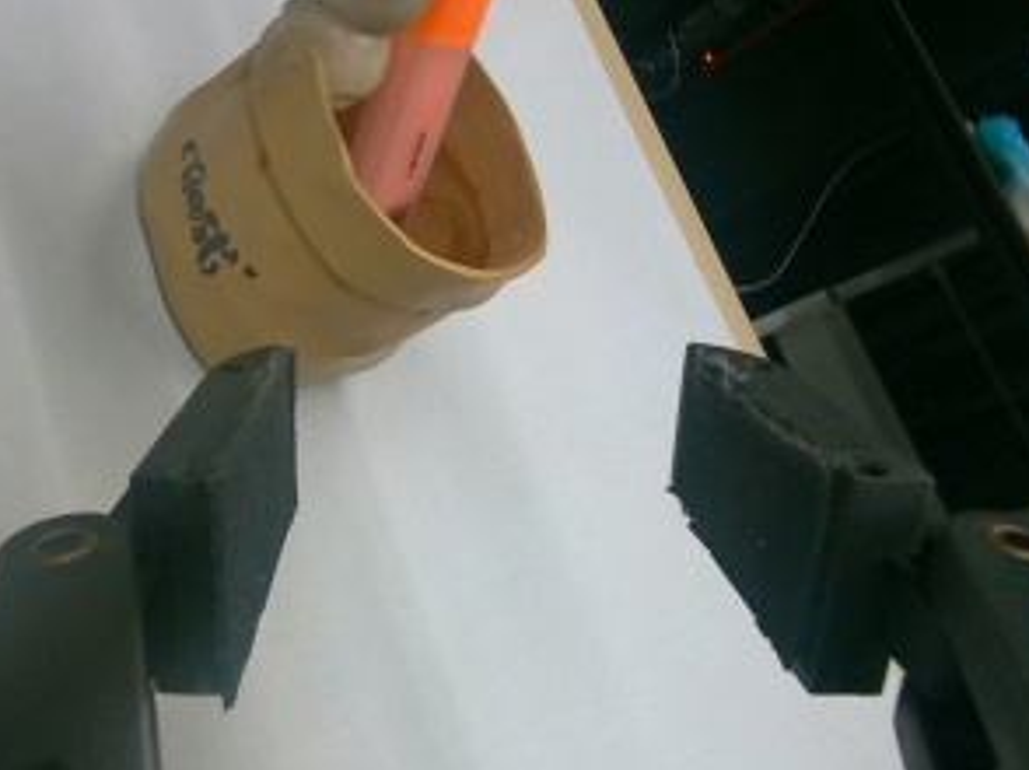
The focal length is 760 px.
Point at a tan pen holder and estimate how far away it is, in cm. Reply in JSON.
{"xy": [288, 264], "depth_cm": 16.1}
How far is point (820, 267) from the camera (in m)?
1.60
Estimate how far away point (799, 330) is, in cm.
158.1
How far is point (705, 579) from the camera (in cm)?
31.4
